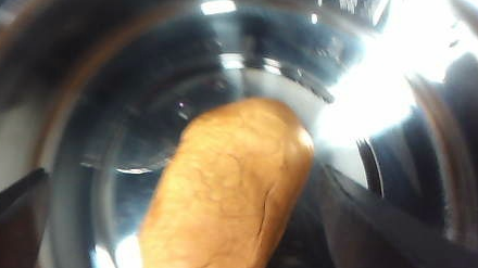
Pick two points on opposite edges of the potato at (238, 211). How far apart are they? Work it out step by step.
Real size ≈ 4.8 cm
Endpoints: (161, 179), (283, 231)
Apparent size = √((283 − 161)² + (231 − 179)²) = 133 px
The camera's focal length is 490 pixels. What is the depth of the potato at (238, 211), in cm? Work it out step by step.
Distance from the camera = focal length × real size / apparent size = 490 × 4.8 / 133 = 17.7 cm
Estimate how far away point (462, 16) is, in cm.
16.3
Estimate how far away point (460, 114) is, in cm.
18.2
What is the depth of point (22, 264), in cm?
10.7
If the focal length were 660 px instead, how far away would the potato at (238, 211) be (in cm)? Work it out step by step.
Distance from the camera = focal length × real size / apparent size = 660 × 4.8 / 133 = 23.8 cm
